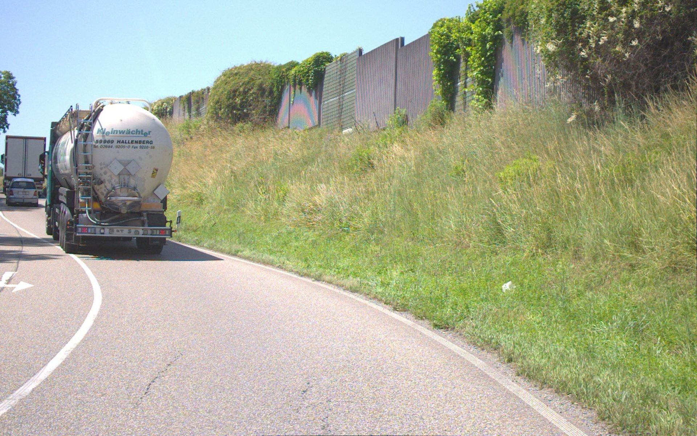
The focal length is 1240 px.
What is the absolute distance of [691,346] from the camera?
11.7 m

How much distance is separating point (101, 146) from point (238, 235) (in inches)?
325

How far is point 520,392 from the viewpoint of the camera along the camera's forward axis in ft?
31.8

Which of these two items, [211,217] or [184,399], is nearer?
[184,399]

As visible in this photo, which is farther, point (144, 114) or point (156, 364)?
point (144, 114)

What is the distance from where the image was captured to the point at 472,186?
2559cm

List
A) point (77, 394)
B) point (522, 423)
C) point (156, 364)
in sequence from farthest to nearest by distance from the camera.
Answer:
point (156, 364), point (77, 394), point (522, 423)

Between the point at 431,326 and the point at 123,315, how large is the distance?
393 centimetres

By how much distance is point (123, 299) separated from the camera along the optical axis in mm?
17998

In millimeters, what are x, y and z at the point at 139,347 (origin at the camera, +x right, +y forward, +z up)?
(-2058, 12363, -1325)

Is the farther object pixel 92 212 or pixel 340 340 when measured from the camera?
pixel 92 212

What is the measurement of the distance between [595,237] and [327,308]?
12.7 feet

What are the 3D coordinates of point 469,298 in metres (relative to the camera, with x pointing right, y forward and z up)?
(1.63, 16.40, -1.12)

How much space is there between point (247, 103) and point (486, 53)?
3017 cm

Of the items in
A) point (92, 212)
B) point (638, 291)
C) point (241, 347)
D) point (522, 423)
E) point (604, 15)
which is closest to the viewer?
point (522, 423)

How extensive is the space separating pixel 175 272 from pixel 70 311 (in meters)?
8.18

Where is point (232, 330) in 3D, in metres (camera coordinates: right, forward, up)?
(-1.29, 14.16, -1.33)

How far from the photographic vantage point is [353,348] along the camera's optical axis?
40.3 ft

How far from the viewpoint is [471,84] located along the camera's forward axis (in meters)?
40.0

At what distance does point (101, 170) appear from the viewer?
29.5 metres

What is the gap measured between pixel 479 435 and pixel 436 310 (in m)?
7.92

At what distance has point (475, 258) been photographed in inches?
848

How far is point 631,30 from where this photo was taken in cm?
2177
